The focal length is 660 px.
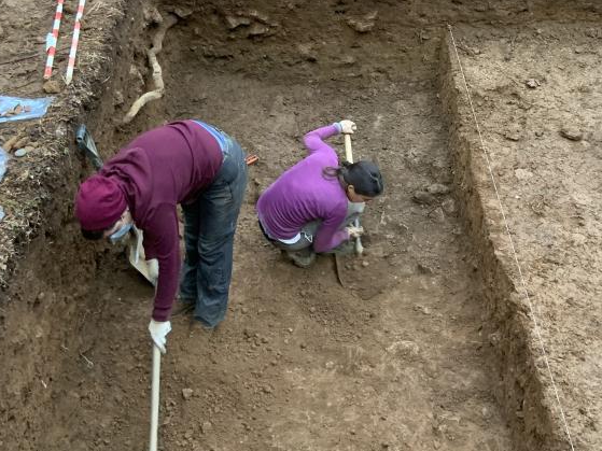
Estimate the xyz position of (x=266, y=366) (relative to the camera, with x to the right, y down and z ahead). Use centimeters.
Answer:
(-19, 82, 386)

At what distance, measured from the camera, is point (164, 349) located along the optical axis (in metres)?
3.33

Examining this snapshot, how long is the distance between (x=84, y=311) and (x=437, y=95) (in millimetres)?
3124

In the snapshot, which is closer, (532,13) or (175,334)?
(175,334)

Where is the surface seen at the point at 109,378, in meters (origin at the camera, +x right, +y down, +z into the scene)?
(-1.04, 0.85, 3.80)

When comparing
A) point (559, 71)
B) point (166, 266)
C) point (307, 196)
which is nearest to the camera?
point (166, 266)

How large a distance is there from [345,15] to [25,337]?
3.40 m

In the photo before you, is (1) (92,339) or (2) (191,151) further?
(1) (92,339)

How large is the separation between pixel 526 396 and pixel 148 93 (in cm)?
325

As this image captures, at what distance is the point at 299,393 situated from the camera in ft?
12.3

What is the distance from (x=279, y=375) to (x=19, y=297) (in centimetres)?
140

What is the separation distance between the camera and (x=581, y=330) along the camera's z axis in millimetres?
3273

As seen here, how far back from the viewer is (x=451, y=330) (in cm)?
391

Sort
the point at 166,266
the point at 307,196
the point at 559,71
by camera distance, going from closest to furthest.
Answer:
the point at 166,266 → the point at 307,196 → the point at 559,71

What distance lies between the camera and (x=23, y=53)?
4316 mm

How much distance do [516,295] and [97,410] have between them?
2.33m

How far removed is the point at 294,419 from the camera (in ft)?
11.9

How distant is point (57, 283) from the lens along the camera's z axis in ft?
11.9

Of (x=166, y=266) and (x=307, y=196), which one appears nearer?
(x=166, y=266)

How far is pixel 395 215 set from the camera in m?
4.57

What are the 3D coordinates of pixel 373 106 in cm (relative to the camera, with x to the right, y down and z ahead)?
(60, -98, 537)

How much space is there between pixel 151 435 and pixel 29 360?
70 cm

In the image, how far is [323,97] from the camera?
5479 mm
